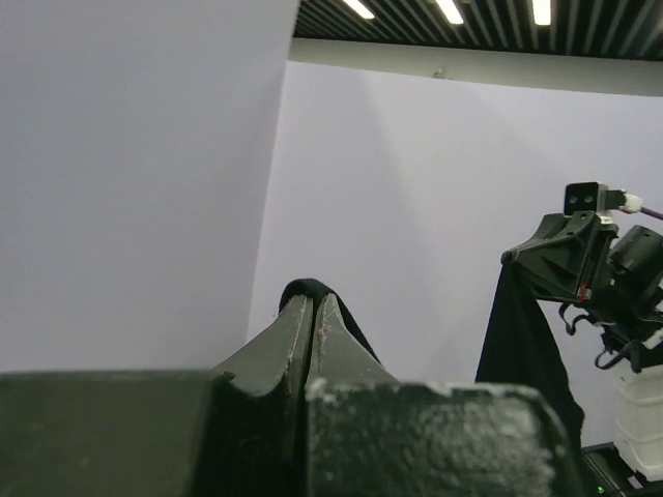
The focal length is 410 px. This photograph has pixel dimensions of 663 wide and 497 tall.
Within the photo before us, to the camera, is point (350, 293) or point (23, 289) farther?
point (350, 293)

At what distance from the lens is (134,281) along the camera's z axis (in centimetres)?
82.9

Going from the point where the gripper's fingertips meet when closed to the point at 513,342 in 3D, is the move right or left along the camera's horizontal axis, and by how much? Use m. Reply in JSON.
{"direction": "right", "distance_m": 0.189}

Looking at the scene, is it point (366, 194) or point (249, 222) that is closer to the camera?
point (366, 194)

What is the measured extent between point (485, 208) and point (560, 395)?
54.2 centimetres

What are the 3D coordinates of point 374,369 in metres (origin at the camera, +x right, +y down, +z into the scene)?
(0.009, 0.022, 0.079)

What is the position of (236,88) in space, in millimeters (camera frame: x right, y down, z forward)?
(-211, -376, 926)

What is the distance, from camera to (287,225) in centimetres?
110.3

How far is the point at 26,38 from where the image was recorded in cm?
55.8

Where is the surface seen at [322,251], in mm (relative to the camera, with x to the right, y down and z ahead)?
(-17, -6, 1061)

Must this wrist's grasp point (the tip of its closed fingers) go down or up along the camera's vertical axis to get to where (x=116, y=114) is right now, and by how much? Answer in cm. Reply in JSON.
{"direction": "up", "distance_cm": 25.7}

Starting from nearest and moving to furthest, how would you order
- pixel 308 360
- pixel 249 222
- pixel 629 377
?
pixel 308 360 < pixel 629 377 < pixel 249 222

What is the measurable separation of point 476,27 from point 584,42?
32.19 inches

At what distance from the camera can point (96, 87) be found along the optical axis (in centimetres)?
65.6

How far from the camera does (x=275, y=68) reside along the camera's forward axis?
1020 millimetres

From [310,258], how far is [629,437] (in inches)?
29.13

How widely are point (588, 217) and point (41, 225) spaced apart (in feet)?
2.530

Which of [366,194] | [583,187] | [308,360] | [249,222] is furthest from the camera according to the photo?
[249,222]

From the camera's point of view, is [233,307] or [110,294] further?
[233,307]

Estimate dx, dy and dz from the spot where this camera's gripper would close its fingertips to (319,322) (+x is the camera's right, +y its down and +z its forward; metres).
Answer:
(0.002, 0.001, -0.041)

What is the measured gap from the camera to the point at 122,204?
76.0 centimetres

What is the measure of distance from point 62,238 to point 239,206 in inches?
17.34

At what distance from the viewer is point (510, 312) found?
1.323 feet

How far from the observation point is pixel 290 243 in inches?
43.54

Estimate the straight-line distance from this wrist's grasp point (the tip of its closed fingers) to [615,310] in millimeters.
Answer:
486

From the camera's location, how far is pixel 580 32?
2890 millimetres

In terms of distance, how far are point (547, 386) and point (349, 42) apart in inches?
158.00
